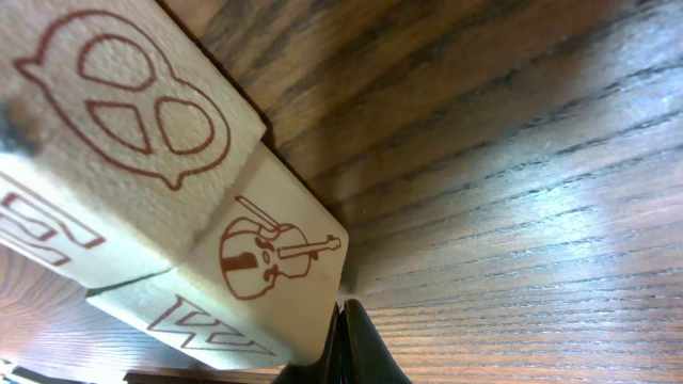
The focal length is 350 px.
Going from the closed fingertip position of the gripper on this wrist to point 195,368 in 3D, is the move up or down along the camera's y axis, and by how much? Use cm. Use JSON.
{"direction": "down", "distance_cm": 7.9}

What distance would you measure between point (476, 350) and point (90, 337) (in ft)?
0.826

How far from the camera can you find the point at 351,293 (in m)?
0.102

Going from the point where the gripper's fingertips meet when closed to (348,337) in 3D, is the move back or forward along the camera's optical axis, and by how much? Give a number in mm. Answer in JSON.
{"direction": "back", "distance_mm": 24}

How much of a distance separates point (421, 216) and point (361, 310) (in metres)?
0.029

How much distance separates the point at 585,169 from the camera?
0.178ft

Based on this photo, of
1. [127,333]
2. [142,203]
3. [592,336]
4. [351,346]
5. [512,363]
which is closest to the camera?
[142,203]

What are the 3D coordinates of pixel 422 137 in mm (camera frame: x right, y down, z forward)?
(14, -9, 58)

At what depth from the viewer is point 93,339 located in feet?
0.766

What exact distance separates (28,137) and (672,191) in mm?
88

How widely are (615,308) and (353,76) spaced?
0.079 m

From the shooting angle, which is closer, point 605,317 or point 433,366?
point 605,317

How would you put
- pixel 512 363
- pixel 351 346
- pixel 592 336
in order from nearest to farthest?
1. pixel 351 346
2. pixel 592 336
3. pixel 512 363

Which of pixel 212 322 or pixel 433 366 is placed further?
pixel 433 366

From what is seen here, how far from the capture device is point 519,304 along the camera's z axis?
8.5 centimetres

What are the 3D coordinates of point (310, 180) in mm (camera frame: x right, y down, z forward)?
(-6, -2, 72)

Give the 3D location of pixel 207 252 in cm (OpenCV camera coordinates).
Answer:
(-2.0, 0.9, 5.2)

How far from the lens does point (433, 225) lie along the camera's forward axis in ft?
0.237

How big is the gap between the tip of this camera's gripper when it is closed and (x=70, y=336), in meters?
0.255

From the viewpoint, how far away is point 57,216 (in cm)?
4.3

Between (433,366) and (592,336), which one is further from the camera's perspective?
(433,366)

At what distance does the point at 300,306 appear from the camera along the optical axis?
0.205ft

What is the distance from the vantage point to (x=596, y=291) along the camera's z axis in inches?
2.95

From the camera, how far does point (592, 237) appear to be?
6.4cm

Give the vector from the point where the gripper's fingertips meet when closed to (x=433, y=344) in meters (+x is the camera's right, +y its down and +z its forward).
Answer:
(0.031, 0.015, 0.017)

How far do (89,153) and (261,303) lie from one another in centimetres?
3.3

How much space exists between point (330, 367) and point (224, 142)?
0.149 ft
